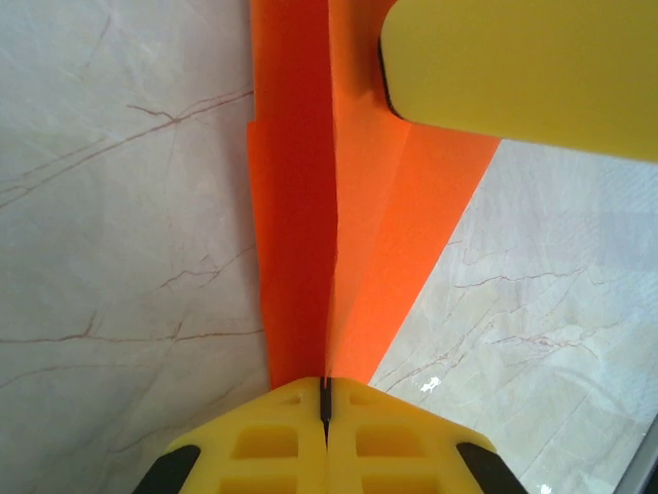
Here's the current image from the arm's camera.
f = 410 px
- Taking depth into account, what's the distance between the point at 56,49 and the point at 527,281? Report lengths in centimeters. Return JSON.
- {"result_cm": 16.1}
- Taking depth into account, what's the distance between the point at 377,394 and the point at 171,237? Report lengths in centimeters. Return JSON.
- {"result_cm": 4.9}
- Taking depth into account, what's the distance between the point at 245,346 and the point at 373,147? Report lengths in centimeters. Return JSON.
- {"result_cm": 5.1}
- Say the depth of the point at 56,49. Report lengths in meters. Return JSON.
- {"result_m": 0.060}
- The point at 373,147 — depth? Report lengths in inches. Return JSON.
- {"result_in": 3.5}
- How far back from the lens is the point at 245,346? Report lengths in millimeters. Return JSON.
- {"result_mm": 85}
